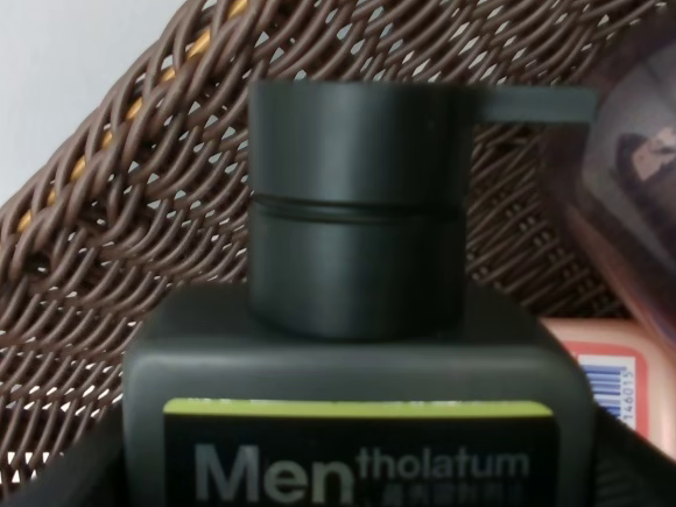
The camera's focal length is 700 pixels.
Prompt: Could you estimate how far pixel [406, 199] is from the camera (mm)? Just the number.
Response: 91

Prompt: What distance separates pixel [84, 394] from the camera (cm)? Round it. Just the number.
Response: 23

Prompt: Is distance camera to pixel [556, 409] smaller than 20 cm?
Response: yes

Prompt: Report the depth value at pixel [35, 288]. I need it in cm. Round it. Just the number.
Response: 18

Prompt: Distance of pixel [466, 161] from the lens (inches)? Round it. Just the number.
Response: 4

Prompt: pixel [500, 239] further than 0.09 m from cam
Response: yes

